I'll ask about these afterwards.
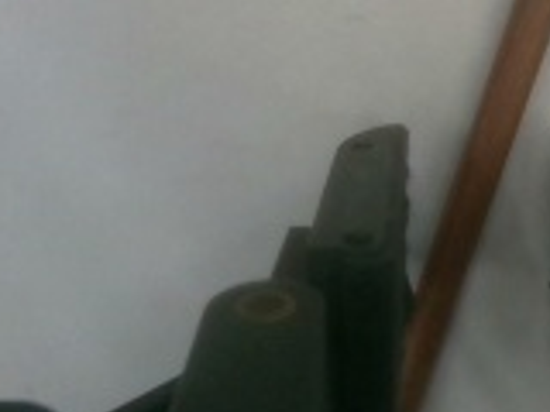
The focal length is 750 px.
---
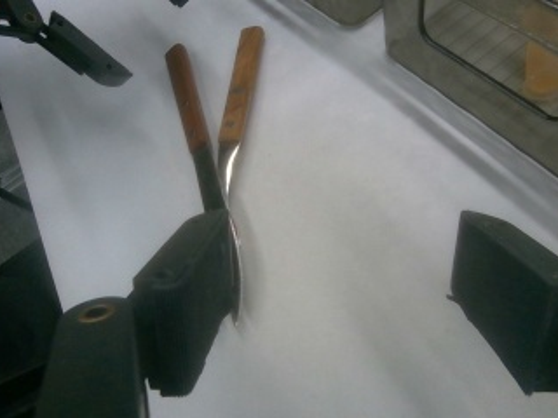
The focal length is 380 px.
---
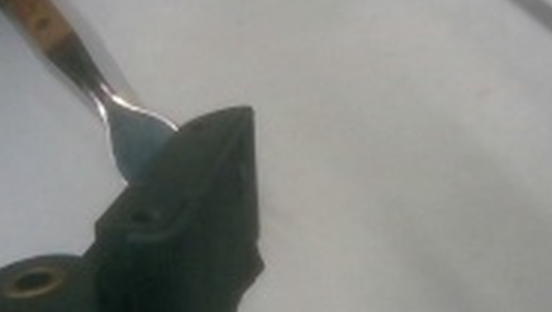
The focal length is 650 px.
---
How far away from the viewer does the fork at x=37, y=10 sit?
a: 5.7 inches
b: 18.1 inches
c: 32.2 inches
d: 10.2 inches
d
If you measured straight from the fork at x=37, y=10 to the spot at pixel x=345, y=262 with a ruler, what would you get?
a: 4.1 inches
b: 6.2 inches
b
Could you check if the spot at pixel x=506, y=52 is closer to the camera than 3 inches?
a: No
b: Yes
a
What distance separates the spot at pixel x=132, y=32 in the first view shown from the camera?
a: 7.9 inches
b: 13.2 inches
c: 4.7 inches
c
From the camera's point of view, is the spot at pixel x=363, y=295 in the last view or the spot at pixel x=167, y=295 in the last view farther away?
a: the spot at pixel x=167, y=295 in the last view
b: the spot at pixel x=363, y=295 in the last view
b
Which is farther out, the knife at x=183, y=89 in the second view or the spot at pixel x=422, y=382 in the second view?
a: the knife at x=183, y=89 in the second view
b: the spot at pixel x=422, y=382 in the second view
a
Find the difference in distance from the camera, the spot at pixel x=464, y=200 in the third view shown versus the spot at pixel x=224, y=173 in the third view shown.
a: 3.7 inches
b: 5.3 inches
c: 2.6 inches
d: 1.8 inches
a
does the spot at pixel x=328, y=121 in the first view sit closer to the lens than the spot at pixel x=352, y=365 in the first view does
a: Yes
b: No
b
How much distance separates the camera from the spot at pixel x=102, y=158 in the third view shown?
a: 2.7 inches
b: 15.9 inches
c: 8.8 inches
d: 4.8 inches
c
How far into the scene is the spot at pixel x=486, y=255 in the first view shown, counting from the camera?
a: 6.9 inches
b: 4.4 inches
b
